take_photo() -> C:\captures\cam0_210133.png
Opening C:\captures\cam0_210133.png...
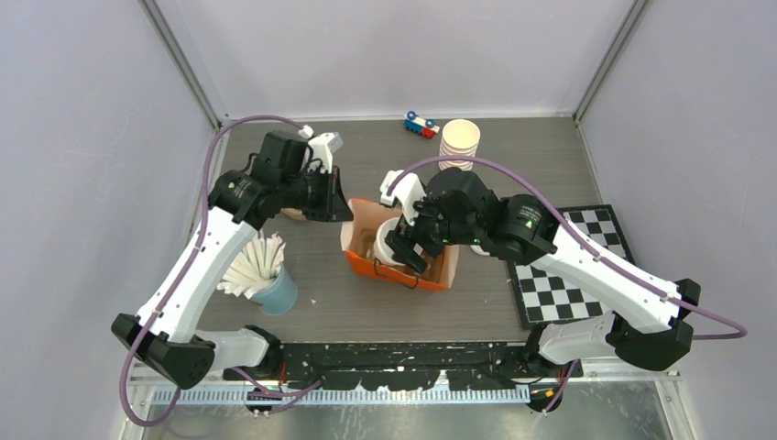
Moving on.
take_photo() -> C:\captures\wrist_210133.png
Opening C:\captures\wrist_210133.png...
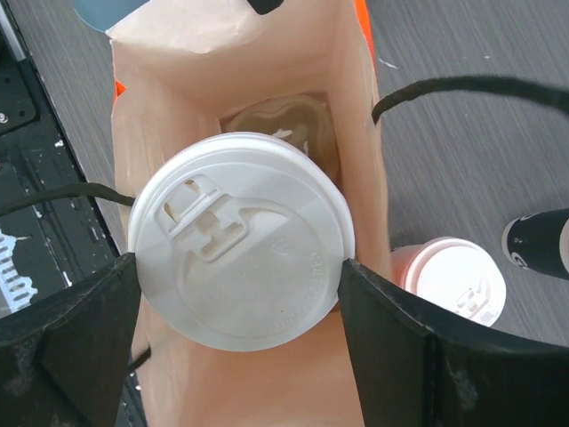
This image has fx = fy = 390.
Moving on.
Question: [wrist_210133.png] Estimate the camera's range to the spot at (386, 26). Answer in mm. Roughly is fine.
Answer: The estimated depth of the spot at (386, 26) from the camera is 472 mm.

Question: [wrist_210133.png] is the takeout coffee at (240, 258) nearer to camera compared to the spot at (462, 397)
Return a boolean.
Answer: false

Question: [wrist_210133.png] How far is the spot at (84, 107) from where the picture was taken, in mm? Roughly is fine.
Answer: Judging by eye, the spot at (84, 107) is 414 mm from the camera.

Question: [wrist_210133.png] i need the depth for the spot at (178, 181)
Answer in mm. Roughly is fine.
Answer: From the lens, the spot at (178, 181) is about 130 mm away.

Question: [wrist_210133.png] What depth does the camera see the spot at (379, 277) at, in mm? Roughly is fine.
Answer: The distance between the lens and the spot at (379, 277) is 120 mm.

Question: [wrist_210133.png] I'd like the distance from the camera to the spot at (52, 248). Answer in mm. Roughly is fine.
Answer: In camera coordinates, the spot at (52, 248) has a depth of 401 mm.

